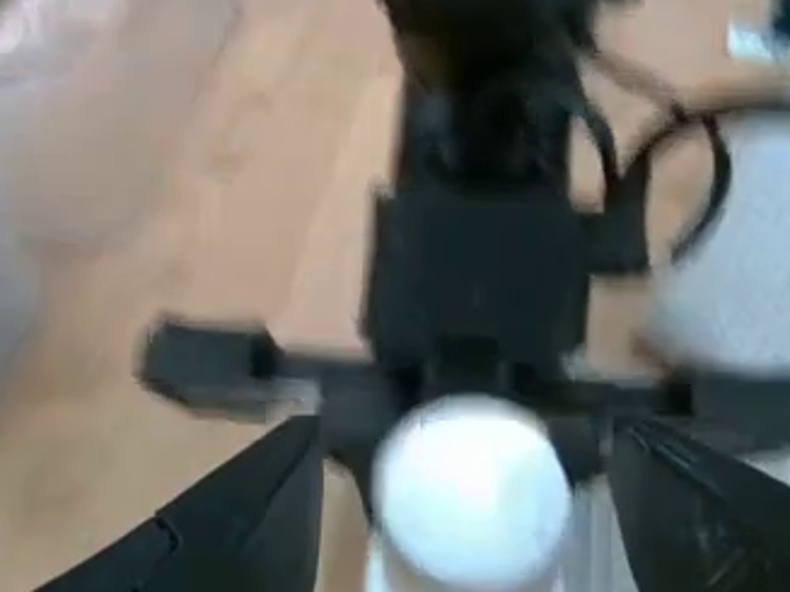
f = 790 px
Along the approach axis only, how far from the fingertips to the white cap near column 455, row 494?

25 mm

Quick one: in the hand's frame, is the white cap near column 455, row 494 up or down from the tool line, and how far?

26 mm down

